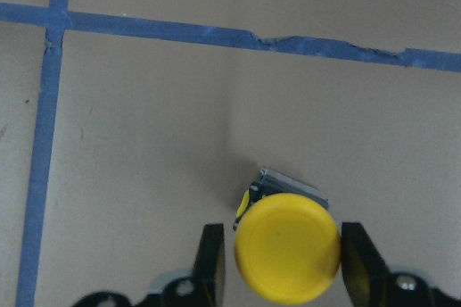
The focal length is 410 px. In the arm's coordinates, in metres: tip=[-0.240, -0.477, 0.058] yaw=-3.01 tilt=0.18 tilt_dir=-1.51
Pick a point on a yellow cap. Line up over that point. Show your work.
Yellow cap: pixel (288, 240)
Going straight down, the gripper lands at: (281, 247)
Offset right in the picture: about 0.001 m
Offset up in the picture: about 0.007 m
Picture right, in the arm's axes = (cos(yaw), sin(yaw)) = (cos(-3.01), sin(-3.01)) = (-0.991, -0.131)
Picture up, in the arm's axes = (-sin(yaw), cos(yaw)) = (0.131, -0.991)
Move = offset right * picture right + offset up * picture up = 0.001 * (-0.991, -0.131) + 0.007 * (0.131, -0.991) = (0.000, -0.007) m
New position = tip + move = (-0.240, -0.477) + (0.000, -0.007) = (-0.240, -0.484) m
Distance to move = sqrt(0.000^2 + (-0.007)^2) = 0.007 m
Lined up before the move (within 0.02 m)? 0.007 < 0.02, so yes
